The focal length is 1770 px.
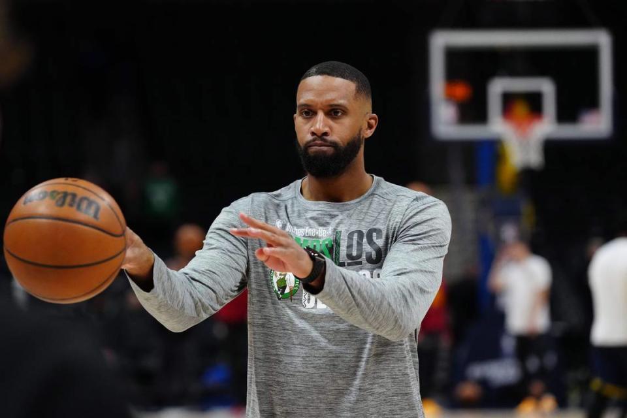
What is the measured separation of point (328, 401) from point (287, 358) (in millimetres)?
209

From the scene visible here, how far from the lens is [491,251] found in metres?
25.1

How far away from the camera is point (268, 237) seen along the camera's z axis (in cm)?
460

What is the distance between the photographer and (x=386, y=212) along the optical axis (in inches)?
228

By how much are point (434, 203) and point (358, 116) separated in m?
0.38

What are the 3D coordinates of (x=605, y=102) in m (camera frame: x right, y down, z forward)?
(3.44, -1.25, 20.86)

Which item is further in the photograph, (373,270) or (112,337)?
(112,337)

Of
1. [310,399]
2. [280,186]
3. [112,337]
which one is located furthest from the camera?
[280,186]

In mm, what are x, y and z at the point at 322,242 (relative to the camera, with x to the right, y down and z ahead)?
(28, 109, 5707)

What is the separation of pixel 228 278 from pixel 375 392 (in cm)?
59

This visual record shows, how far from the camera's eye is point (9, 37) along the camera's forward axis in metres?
2.03

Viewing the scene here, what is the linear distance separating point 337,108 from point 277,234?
1178mm

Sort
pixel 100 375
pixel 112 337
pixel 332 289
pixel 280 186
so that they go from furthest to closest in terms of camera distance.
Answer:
pixel 280 186, pixel 112 337, pixel 332 289, pixel 100 375

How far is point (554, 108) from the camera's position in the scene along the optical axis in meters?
23.0

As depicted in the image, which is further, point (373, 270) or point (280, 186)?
point (280, 186)

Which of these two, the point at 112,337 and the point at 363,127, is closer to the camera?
the point at 363,127

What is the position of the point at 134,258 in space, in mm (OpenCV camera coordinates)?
(-506, 139, 4984)

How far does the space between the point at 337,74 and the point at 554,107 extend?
18.1 m

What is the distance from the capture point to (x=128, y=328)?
2039cm

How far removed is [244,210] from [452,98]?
16.8m

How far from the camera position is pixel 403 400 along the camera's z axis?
545cm

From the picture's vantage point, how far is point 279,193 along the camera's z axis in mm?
6168

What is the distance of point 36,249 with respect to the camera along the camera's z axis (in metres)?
4.77
